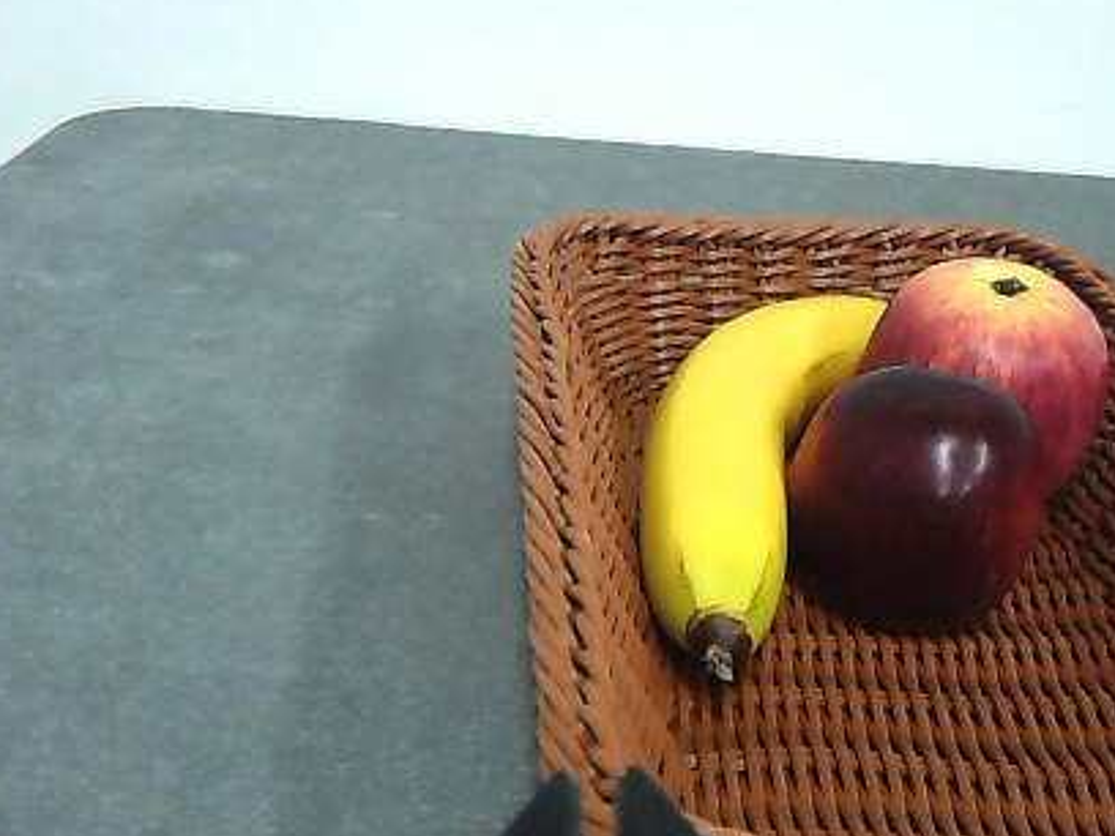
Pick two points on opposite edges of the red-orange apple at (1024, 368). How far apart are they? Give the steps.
True size ≈ 6.5 cm
Opposite edges: (905, 287), (1097, 417)
Apparent size = √((1097 - 905)² + (417 - 287)²) = 232 px
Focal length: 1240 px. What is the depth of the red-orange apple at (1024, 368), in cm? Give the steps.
Distance = focal length × true size / apparent size = 1240 × 6.5 / 232 = 34.7 cm
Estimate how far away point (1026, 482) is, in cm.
30.9
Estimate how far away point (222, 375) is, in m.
0.447
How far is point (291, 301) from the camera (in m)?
0.504
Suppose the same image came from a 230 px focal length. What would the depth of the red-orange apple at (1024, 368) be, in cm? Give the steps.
Distance = focal length × true size / apparent size = 230 × 6.5 / 232 = 6.4 cm
